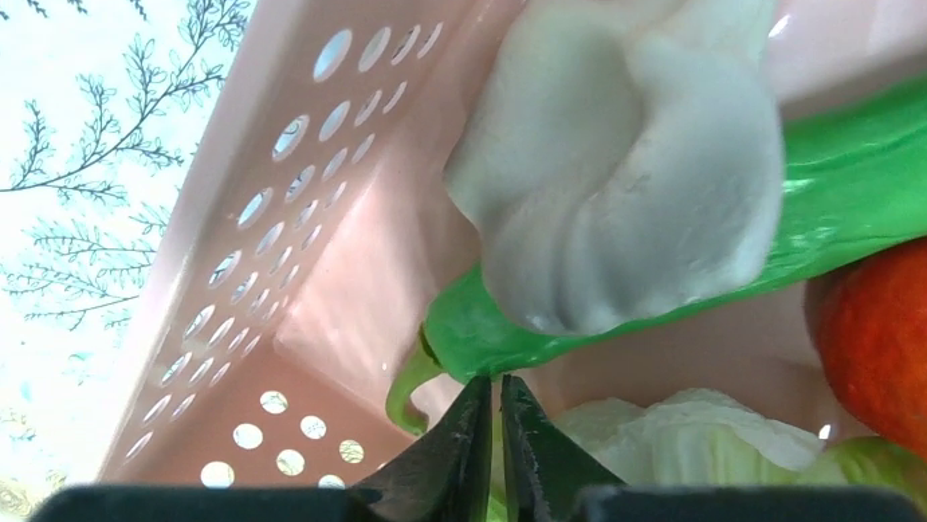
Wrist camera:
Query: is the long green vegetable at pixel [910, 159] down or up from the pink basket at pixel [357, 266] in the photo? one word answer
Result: up
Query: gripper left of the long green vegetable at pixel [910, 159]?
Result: Yes
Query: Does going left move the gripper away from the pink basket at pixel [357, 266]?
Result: No
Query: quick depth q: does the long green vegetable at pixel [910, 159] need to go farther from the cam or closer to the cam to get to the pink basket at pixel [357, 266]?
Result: farther
